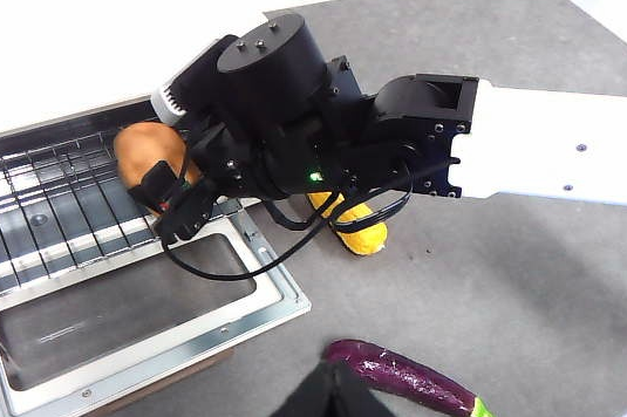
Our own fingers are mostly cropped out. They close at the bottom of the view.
Would the gripper still be short of the eggplant after advancing 60 centimeters in the direction it points? True or false?
Answer: False
Sideways move to line up with the eggplant, please.
Answer: For the eggplant: 6.6 centimeters to the right.
